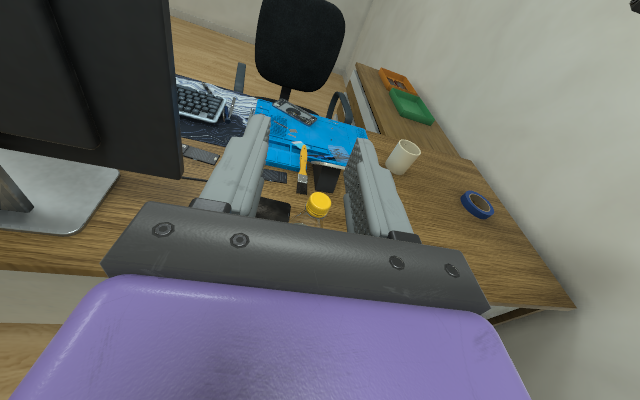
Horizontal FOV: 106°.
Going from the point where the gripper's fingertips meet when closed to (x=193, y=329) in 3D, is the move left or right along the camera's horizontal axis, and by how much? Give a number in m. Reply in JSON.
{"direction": "left", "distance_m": 0.017}

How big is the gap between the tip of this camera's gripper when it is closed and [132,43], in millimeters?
244

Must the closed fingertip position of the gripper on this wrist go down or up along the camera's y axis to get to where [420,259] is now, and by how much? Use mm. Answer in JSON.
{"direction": "down", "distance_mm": 50}

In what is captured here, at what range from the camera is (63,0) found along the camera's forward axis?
219 millimetres

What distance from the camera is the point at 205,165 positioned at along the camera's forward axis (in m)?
0.58

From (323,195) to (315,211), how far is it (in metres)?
0.03

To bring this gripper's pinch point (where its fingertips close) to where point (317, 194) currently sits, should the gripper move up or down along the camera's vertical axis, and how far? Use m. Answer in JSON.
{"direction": "down", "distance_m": 0.025}

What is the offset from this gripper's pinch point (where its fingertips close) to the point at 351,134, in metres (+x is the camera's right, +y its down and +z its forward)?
(0.123, -0.212, 0.750)

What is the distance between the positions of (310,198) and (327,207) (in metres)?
0.03

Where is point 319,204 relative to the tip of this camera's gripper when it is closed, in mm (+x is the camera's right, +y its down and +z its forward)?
(5, 38, 167)

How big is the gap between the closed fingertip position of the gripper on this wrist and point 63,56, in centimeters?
28.8

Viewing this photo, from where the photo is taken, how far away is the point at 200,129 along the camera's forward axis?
647 millimetres

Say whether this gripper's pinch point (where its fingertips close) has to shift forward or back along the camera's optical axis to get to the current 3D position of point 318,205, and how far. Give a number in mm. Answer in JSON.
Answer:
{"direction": "forward", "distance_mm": 165}

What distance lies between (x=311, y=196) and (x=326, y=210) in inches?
1.07

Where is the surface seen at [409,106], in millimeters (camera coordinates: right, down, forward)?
(520, -543, 1403)

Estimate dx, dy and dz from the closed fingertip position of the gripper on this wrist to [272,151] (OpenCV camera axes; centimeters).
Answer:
(-12.5, -10.1, 51.4)

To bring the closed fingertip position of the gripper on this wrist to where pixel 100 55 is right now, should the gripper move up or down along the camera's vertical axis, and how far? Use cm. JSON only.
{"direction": "up", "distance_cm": 11.9}

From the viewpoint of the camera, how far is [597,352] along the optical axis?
657mm

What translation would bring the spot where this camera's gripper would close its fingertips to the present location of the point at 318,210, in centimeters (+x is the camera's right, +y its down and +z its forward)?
(0.4, 4.6, 16.5)

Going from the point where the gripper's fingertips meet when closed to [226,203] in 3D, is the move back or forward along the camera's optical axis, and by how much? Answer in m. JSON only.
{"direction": "back", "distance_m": 0.071}
